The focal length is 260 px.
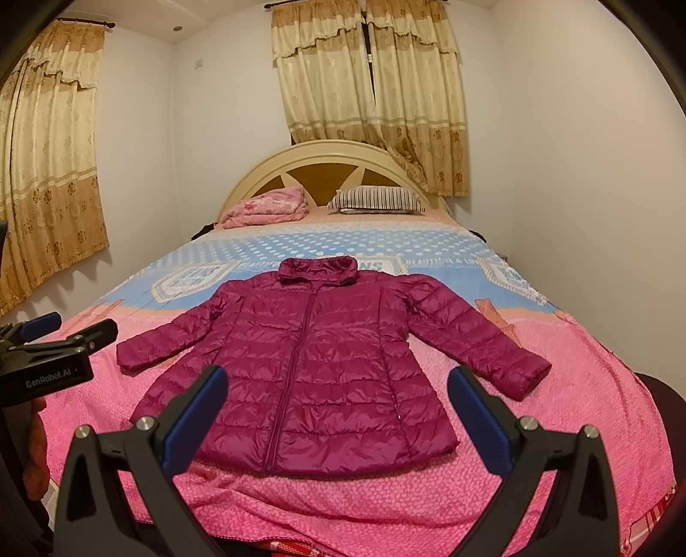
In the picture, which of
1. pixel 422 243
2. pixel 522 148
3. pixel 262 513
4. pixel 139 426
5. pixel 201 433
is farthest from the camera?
pixel 522 148

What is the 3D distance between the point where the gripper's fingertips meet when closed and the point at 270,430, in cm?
22.3

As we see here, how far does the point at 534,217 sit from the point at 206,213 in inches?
108.08

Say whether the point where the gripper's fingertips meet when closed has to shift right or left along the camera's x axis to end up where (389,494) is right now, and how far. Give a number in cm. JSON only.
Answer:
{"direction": "right", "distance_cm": 5.8}

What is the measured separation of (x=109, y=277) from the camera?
1.402m

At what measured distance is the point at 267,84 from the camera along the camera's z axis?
1.620 meters

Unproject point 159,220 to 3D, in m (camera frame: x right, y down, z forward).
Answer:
(-1.563, -0.650, 1.900)

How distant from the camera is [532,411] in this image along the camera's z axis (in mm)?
266

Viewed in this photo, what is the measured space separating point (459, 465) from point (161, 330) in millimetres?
633

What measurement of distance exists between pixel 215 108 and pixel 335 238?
1.847 m

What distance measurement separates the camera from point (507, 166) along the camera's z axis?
1627mm

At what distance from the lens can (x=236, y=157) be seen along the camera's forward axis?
1918mm

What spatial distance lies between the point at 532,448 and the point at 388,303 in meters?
0.477

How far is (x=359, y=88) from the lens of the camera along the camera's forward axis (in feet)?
5.064

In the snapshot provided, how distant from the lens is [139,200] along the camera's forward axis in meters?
1.621

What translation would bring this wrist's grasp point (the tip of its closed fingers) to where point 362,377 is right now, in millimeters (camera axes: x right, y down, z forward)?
(37, 85, 235)

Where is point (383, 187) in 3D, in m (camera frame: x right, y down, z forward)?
(0.333, -0.738, 1.708)

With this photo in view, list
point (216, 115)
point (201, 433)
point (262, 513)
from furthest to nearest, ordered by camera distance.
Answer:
point (216, 115) → point (262, 513) → point (201, 433)

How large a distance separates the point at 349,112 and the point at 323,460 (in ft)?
6.912

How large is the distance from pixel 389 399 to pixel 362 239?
863mm

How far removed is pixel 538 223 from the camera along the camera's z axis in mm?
1400

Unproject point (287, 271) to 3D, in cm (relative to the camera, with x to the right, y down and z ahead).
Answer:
(-12.5, -5.5, 68.4)

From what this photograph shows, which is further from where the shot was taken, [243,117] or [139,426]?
[243,117]

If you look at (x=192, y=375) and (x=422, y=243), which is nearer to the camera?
(x=192, y=375)

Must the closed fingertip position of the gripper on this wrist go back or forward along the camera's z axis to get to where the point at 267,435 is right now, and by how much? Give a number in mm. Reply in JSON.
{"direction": "forward", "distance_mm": 152}

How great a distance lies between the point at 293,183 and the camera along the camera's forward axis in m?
1.943
